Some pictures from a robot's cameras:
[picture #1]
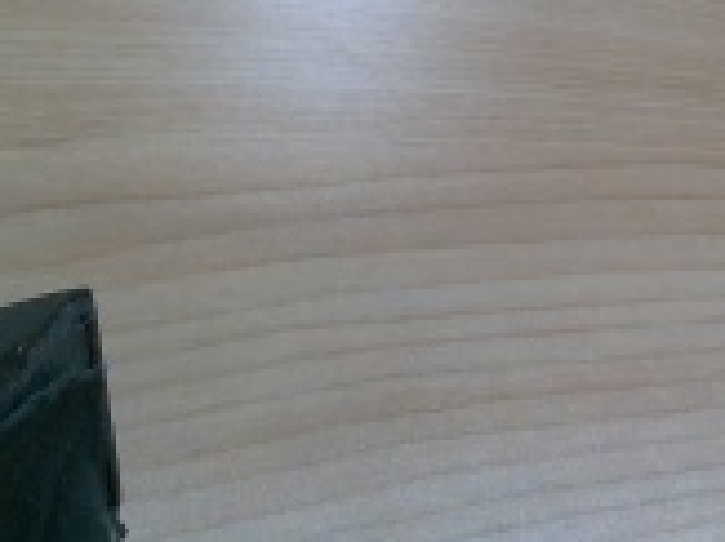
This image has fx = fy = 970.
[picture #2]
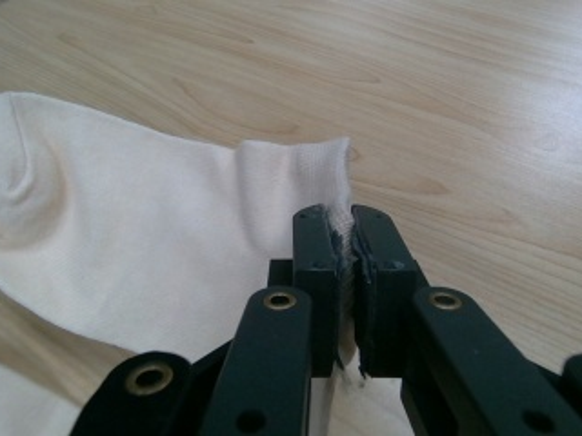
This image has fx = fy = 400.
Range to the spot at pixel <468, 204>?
196 mm.
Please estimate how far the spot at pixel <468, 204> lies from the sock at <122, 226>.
159 mm.
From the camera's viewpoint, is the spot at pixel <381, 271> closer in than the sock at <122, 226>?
Yes.
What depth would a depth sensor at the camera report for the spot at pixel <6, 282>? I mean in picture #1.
146 mm.
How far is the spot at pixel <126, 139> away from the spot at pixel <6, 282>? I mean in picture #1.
33 mm.
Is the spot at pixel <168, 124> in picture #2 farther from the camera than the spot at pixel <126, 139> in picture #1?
Yes.
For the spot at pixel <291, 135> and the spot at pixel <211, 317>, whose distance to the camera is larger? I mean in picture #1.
The spot at pixel <291, 135>.
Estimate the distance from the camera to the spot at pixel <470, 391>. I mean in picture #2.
50 mm.
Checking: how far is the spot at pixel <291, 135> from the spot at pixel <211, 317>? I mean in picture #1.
42 mm.
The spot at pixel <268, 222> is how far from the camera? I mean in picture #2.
114 mm.
